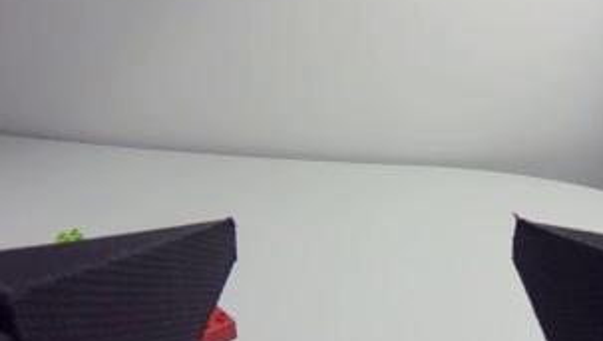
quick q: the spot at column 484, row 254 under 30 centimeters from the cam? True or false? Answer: false
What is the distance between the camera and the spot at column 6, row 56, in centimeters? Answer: Somewhere near 84.4 centimeters.
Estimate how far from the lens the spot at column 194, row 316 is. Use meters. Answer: Close to 0.096 meters.
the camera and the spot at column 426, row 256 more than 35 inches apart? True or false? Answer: false
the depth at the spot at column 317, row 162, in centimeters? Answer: That's 78.5 centimeters.
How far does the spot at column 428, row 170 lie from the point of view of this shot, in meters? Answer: About 0.748 meters.
